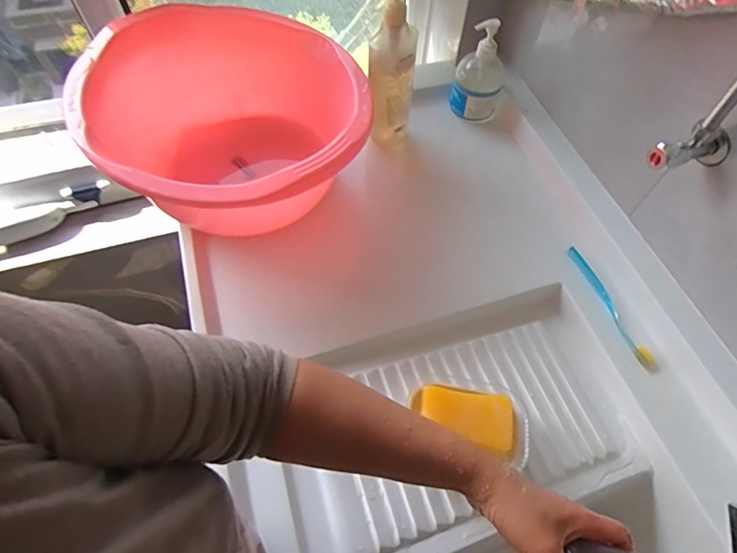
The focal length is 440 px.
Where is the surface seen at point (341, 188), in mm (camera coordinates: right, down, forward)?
(-44, -145, 731)

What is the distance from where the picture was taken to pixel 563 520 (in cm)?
34.2

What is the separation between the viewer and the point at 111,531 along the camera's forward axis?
0.221 m

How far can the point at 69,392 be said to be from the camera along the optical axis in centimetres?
21.7

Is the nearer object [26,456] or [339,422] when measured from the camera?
[26,456]

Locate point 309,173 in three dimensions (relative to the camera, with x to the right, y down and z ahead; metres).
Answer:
(-0.066, -0.117, 0.500)

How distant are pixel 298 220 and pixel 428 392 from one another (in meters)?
0.310

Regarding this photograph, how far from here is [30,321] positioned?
0.706ft

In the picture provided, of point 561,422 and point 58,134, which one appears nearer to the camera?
point 561,422

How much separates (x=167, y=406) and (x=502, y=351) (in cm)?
44.6

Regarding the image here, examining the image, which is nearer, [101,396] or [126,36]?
[101,396]

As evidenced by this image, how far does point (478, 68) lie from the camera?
742 millimetres

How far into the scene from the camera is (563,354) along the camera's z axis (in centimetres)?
60.9

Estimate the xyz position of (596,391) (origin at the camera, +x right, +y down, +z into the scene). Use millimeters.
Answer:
(307, 154, 586)

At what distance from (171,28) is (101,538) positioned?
653 millimetres

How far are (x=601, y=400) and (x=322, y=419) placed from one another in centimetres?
41.9

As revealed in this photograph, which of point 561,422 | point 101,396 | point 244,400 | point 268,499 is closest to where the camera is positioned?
point 101,396

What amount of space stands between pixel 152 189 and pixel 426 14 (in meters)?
0.728

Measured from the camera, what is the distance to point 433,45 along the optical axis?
96.0cm

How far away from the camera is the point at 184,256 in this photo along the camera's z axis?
2.150 feet

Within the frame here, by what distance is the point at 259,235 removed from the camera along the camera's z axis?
0.654 meters

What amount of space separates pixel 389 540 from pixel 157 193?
441 millimetres

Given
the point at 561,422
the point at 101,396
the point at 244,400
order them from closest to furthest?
the point at 101,396, the point at 244,400, the point at 561,422
